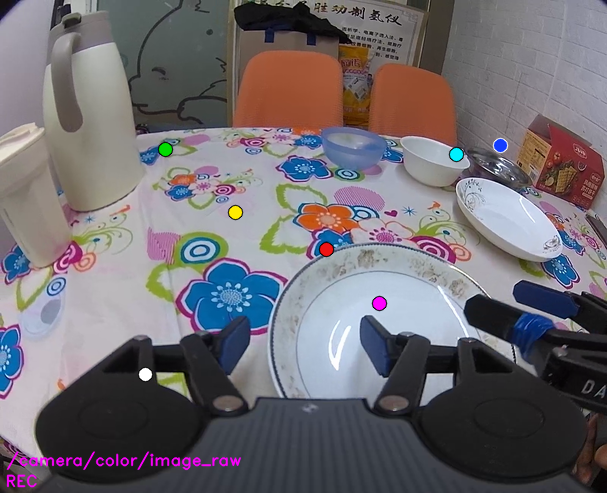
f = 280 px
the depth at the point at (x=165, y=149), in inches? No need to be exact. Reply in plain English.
Close to 17 inches.
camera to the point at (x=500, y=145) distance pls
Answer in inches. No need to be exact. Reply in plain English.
About 34 inches.
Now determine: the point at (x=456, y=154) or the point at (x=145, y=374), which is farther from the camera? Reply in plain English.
The point at (x=456, y=154) is farther.
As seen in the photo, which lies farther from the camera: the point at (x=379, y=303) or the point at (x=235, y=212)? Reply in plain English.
the point at (x=235, y=212)
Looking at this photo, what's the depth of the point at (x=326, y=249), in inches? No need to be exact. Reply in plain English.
Its depth is about 11 inches.
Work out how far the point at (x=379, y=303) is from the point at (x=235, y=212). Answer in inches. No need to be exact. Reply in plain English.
Somewhere around 7 inches.
